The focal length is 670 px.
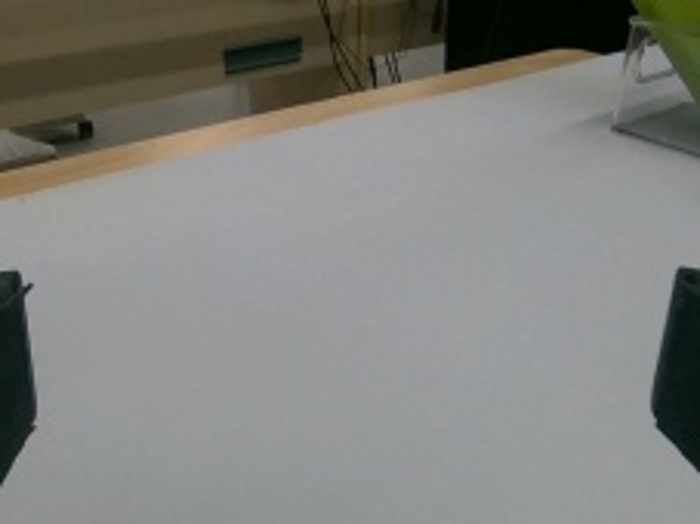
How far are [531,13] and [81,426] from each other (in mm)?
1392

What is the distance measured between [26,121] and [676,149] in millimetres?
1259

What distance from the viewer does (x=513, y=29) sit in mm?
1457

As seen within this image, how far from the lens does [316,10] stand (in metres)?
1.606

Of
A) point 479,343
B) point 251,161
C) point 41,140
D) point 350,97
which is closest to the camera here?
point 479,343

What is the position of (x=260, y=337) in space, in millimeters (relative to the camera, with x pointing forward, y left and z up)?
(268, 37, -30)

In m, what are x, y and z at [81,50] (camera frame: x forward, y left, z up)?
(1.321, 0.555, 0.437)

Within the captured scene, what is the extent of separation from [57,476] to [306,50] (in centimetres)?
156.0

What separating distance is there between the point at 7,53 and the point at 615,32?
1.148m

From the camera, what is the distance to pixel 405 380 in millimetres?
249

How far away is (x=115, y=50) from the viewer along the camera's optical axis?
1.365m

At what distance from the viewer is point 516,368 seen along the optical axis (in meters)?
0.257

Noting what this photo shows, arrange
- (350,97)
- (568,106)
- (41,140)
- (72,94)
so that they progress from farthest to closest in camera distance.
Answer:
(41,140) → (72,94) → (350,97) → (568,106)

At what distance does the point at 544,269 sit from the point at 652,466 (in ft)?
0.384

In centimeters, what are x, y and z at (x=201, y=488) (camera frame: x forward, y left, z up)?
(20.2, 4.6, -7.0)

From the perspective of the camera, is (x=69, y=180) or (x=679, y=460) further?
(x=69, y=180)

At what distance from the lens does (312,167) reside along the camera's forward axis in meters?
0.416

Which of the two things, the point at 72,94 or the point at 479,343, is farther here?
the point at 72,94

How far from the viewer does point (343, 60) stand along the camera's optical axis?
1.703 meters

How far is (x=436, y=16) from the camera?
1.804 metres

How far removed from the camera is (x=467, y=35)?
1567mm

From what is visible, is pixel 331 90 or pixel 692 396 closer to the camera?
pixel 692 396

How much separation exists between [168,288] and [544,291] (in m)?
0.166
